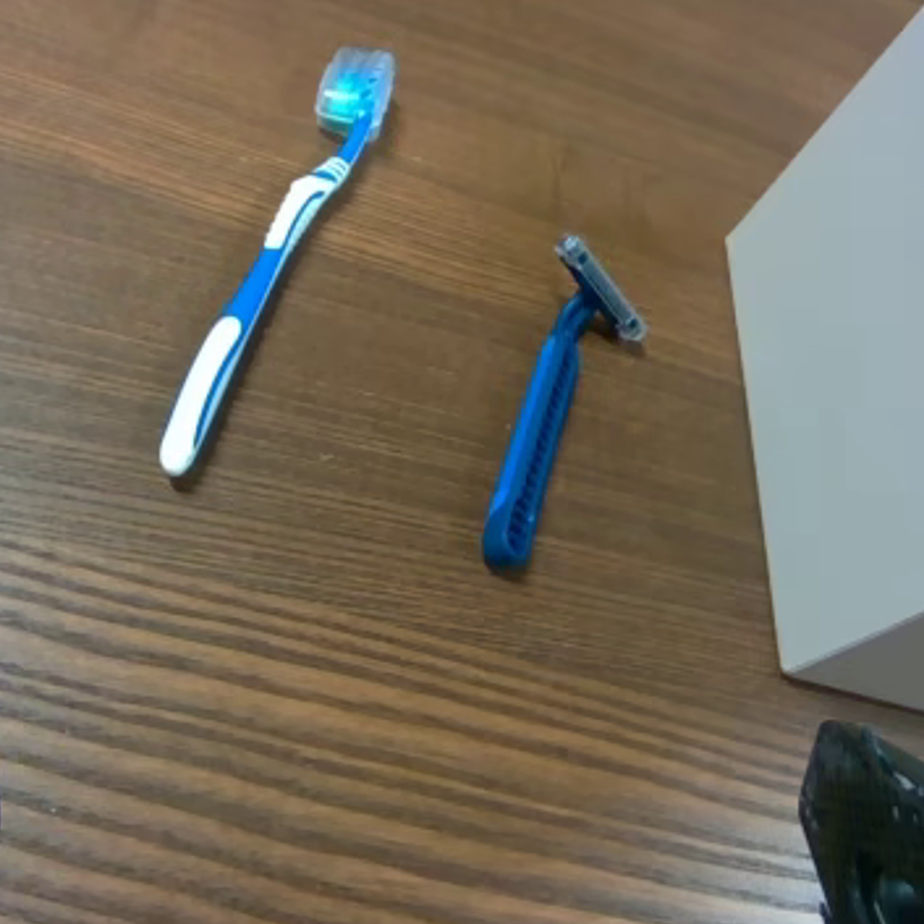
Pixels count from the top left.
Putting the blue razor at pixel (x=519, y=496) and the blue-and-white toothbrush at pixel (x=357, y=82) in a lunchbox without changing their sideways order in the image, on which side does the blue-and-white toothbrush at pixel (x=357, y=82) end up: left or right?
Answer:
left
In a swap of the blue razor at pixel (x=519, y=496) and the blue-and-white toothbrush at pixel (x=357, y=82), is the blue-and-white toothbrush at pixel (x=357, y=82)'s trip across the image toward the left or right?
Answer:
right
